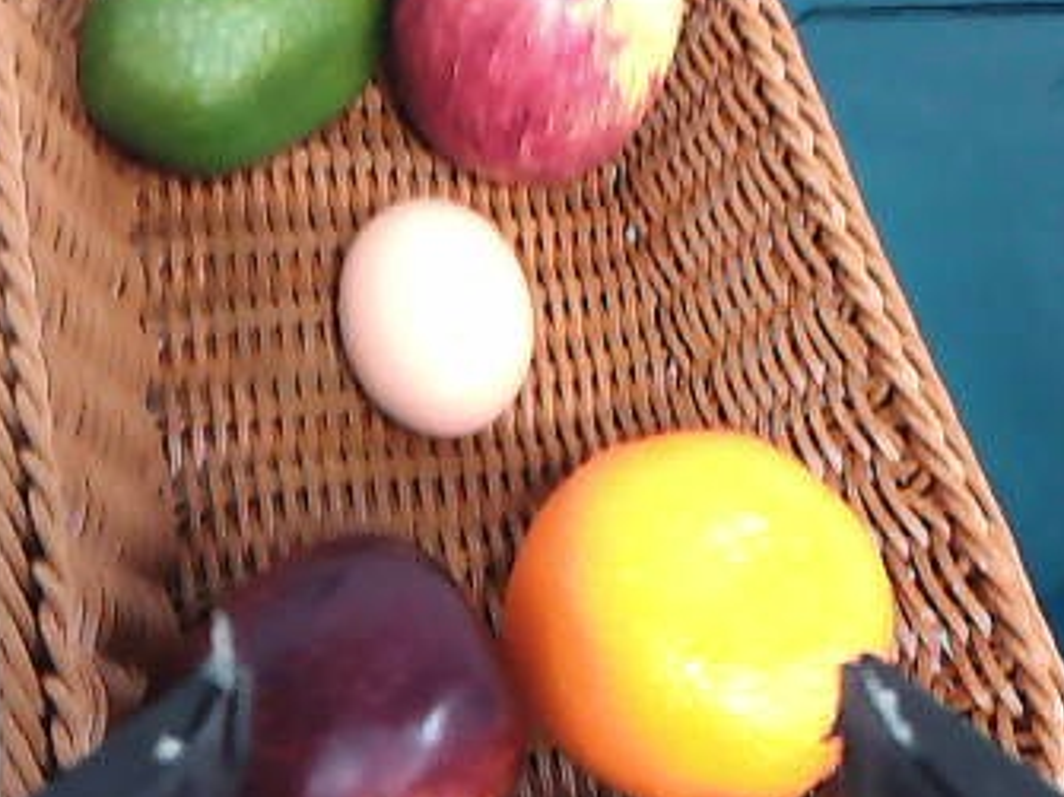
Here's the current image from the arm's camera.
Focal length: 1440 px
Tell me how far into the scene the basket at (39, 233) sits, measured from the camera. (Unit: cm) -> 28.9 cm
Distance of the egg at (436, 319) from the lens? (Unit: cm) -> 31.6 cm
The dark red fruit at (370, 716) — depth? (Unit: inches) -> 9.7 in
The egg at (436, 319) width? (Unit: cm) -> 4.5 cm
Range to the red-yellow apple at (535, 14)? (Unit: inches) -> 13.0 in
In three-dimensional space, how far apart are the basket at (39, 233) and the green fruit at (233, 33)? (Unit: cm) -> 6.7 cm
